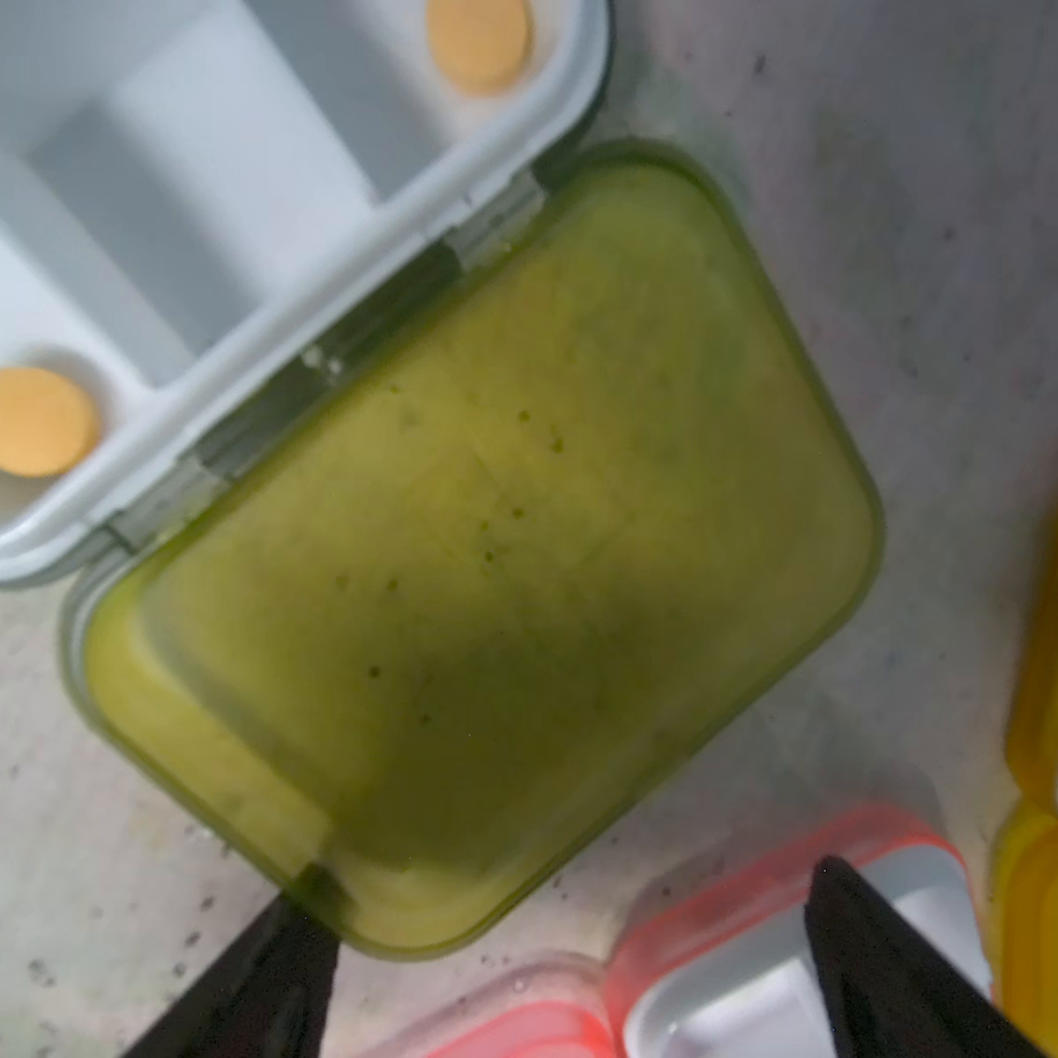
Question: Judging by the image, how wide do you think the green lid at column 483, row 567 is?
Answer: 7.8 cm

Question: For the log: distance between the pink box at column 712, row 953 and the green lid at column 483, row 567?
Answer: 7.4 cm

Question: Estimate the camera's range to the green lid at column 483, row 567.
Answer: 8.8 cm

